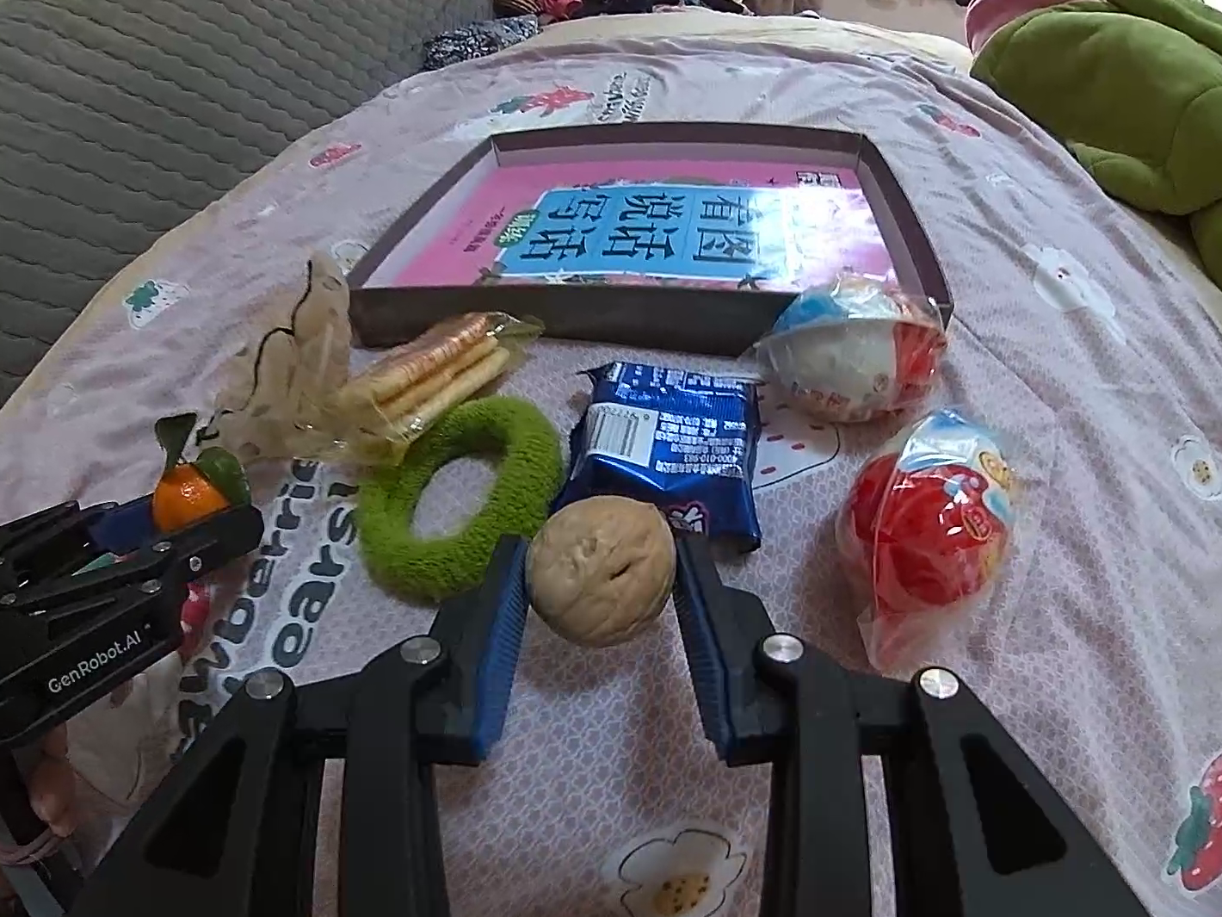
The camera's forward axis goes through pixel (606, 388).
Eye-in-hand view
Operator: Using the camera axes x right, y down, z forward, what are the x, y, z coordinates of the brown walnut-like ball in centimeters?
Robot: (-0.1, 2.9, 9.9)
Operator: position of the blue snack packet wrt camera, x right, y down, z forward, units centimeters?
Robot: (1.9, 0.7, 15.7)
